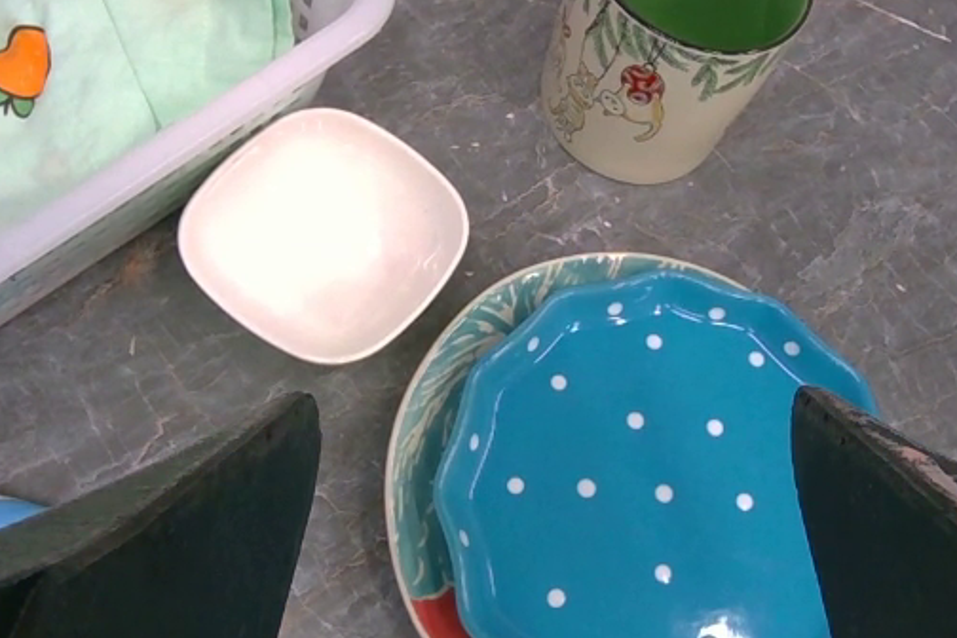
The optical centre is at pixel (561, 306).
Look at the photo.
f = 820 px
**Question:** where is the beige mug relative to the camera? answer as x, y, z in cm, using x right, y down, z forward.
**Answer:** (6.3, -15.3, 41.5)

